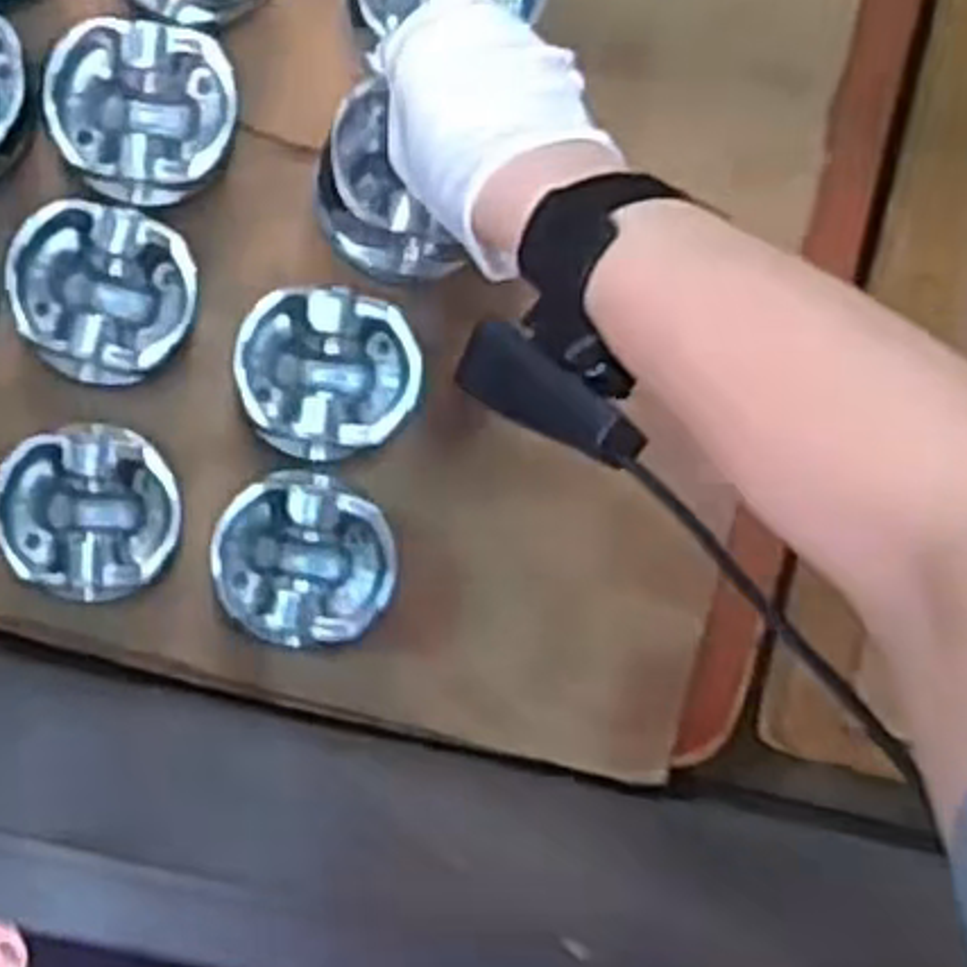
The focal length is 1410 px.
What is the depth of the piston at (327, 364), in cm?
68.3
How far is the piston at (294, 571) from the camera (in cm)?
68.2
